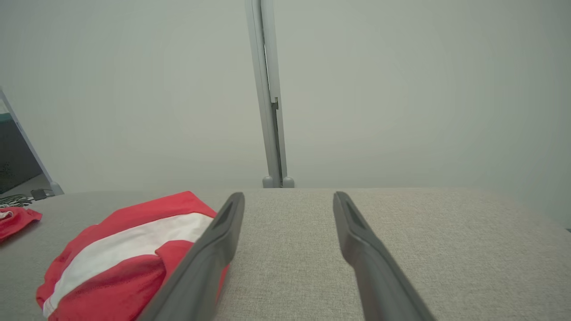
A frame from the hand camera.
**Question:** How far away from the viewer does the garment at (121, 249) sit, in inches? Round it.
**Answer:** 8 in.

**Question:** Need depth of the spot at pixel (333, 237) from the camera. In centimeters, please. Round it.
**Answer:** 29 cm.

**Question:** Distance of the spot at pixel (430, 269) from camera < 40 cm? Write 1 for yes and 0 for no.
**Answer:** 1

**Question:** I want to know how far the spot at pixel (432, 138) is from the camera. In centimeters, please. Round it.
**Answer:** 63 cm.

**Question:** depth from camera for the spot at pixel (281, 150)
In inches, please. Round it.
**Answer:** 29 in.

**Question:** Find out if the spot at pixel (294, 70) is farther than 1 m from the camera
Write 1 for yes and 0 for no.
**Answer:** 0

